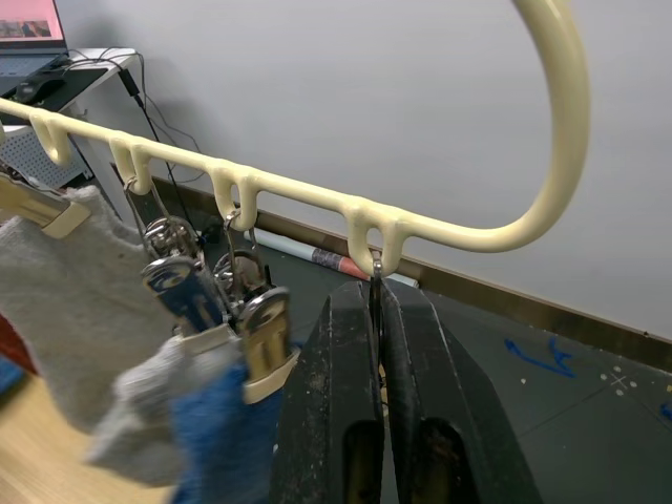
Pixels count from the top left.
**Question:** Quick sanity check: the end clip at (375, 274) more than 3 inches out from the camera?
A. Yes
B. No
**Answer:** A

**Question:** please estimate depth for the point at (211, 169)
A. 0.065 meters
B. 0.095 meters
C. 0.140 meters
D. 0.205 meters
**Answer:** C

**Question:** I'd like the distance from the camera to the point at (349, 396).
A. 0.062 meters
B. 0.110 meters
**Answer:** A

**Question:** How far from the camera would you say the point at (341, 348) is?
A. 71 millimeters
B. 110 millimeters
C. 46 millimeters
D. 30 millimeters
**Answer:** A

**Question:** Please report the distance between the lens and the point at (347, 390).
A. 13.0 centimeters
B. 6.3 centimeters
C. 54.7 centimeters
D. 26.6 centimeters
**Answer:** B

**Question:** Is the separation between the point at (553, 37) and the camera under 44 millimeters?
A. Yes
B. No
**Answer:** B

